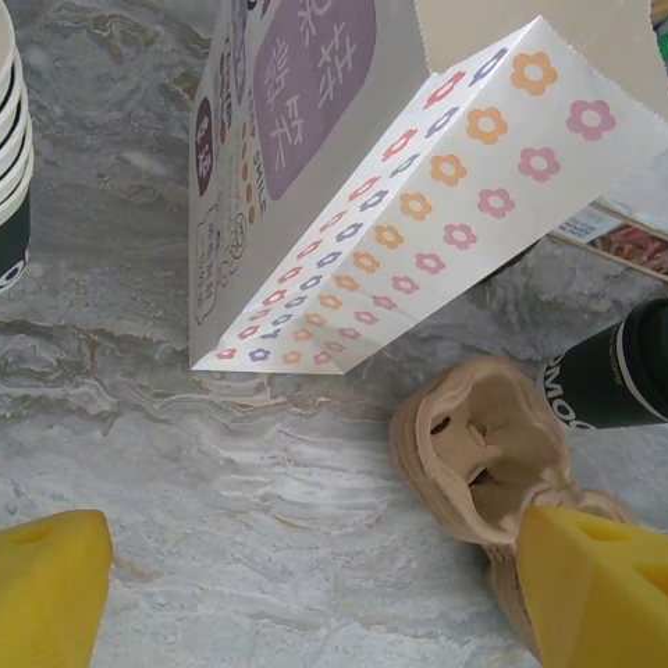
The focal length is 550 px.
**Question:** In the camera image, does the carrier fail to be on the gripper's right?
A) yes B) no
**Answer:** B

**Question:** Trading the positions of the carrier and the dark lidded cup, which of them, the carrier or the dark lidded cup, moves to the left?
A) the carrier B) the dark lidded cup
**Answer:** B

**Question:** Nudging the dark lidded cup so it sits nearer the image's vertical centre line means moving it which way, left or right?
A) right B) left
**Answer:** B

